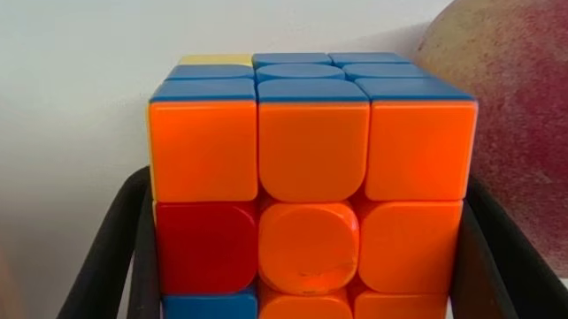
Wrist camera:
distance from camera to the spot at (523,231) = 12.3 cm
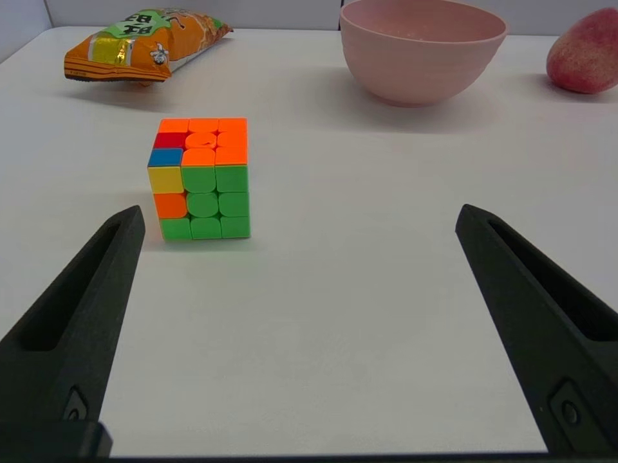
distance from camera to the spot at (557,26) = 60.2 cm
